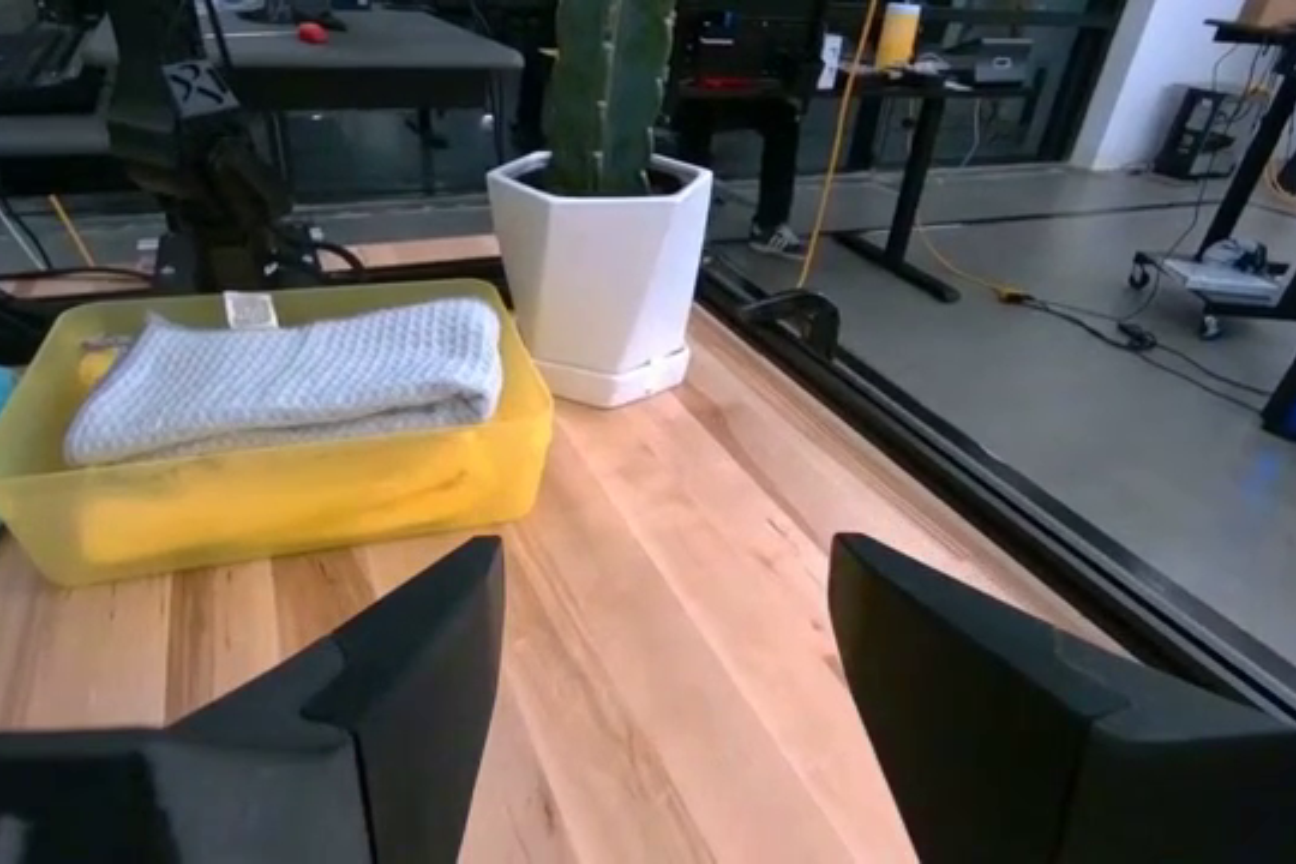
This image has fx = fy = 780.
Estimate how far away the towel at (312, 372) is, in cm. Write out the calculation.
Real size: about 19.5 cm
Edges: (91, 394), (497, 355)
Size in pixels = sqrt((497 - 91)^2 + (394 - 355)^2) = 408 px
Distance from the camera = focal length * real size / size in pixels = 780 * 19.5 / 408 = 37.3 cm
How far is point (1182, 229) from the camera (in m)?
3.868
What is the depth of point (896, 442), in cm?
49.9
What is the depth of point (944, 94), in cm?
251.5
